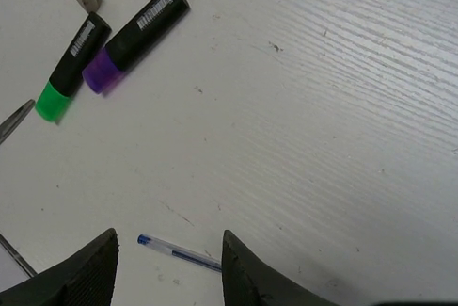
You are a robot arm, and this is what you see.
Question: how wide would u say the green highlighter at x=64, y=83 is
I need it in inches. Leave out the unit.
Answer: 0.9

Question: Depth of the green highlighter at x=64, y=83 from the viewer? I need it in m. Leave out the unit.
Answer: 0.329

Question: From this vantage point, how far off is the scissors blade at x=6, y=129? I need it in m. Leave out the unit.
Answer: 0.399

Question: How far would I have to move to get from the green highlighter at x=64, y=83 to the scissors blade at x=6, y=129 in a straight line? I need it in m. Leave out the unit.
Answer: 0.115

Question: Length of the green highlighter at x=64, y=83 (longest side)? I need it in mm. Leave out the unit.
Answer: 106

